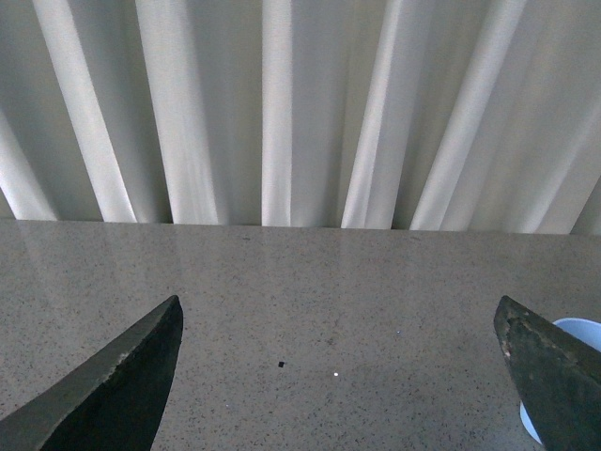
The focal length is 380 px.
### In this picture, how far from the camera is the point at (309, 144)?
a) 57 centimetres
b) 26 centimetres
a

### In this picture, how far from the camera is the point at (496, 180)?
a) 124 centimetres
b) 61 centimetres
b

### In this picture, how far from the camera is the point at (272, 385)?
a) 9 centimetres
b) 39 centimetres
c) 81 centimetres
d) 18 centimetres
b

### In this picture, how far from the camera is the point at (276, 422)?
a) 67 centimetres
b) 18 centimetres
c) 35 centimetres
c

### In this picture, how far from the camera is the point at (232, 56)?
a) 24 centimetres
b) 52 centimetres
b

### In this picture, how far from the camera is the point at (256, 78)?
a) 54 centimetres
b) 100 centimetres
a

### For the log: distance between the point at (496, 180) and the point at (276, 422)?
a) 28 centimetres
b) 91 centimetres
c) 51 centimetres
c

